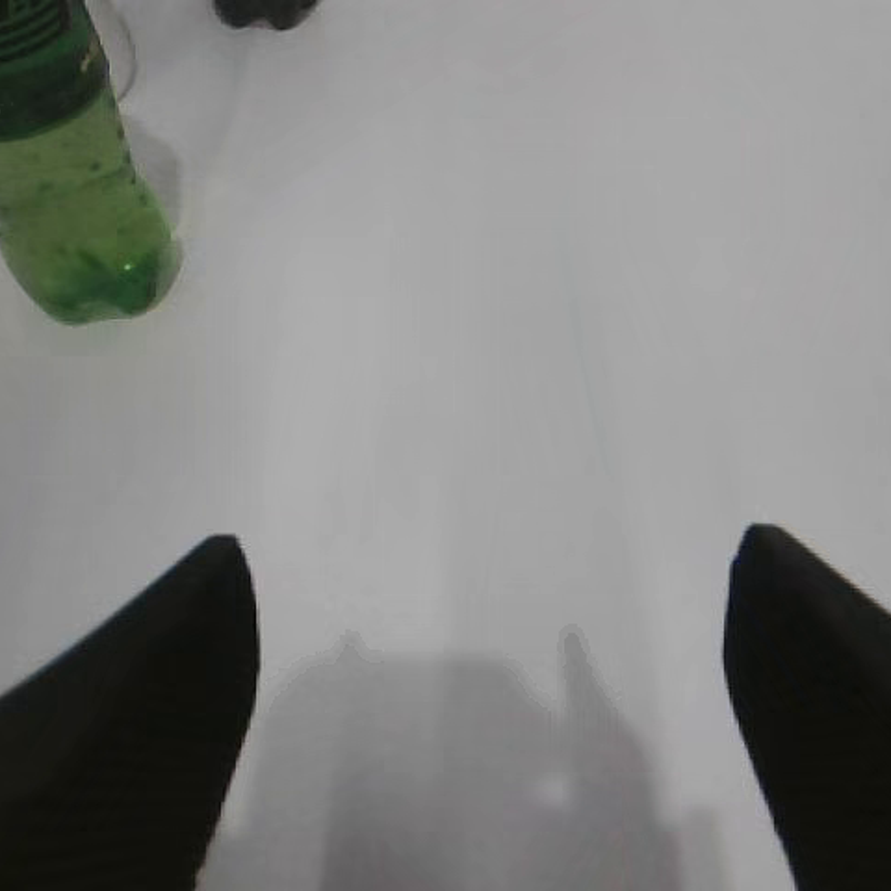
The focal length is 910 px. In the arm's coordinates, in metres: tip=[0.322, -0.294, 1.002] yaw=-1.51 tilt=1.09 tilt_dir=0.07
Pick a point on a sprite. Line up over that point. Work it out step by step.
Sprite: pixel (56, 177)
Going straight down, the gripper lands at: (506, 878)
Gap right in the picture ≈ -0.143 m
Gap up in the picture ≈ 0.198 m
Picture right, in the arm's axes = (cos(yaw), sin(yaw)) = (cos(-1.51), sin(-1.51)) = (0.061, -0.998)
Picture up, in the arm's axes = (-sin(yaw), cos(yaw)) = (0.998, 0.061)
Move = gap right × picture right + gap up × picture up = -0.143 × (0.061, -0.998) + 0.198 × (0.998, 0.061) = (0.189, 0.155) m
Goal = tip + move = (0.322, -0.294) + (0.189, 0.155) = (0.511, -0.139) m
Distance to move = √(0.189² + 0.155²) = 0.244 m
Lined up before the move (within 0.02 m)? 0.244 ≥ 0.02, so no
